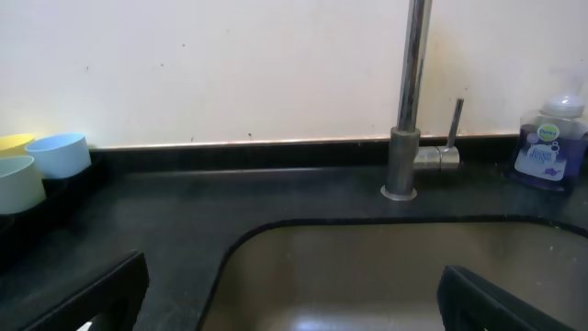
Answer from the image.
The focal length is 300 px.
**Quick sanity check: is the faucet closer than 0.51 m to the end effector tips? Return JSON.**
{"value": true}

